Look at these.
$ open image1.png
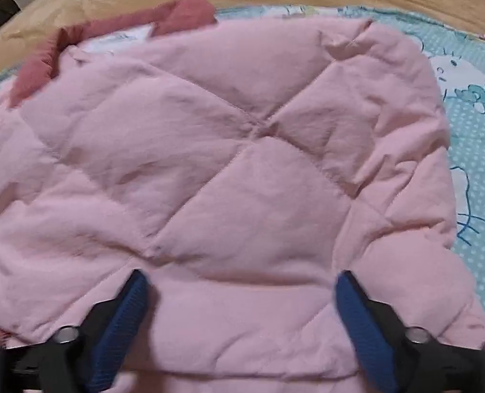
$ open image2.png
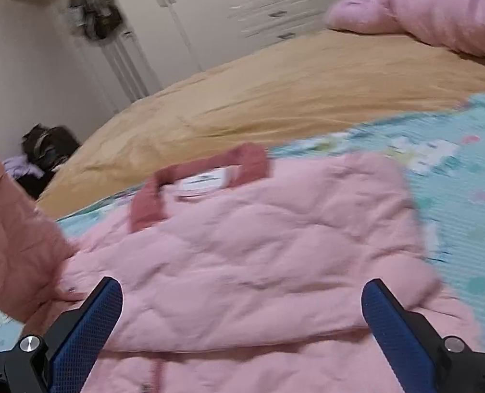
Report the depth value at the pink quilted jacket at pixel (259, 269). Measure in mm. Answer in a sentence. The pink quilted jacket at pixel (259, 269) sits about 241 millimeters away.
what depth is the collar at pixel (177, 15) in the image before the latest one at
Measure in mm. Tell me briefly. 229 millimeters from the camera.
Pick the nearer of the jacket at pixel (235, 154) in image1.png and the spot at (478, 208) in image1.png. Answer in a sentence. The jacket at pixel (235, 154) in image1.png is closer to the camera.
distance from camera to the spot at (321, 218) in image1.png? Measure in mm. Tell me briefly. 117 millimeters, roughly.
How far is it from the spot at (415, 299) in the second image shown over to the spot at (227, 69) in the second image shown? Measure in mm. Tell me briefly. Somewhere around 1360 millimeters.
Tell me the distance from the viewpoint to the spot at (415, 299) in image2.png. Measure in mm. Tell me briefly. Somewhere near 182 millimeters.
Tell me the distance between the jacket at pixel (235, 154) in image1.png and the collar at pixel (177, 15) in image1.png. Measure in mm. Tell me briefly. approx 192 millimeters
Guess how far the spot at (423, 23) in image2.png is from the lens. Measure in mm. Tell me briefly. Around 682 millimeters.
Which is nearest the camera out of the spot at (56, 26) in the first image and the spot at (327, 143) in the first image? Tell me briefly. Looks like the spot at (327, 143) in the first image.
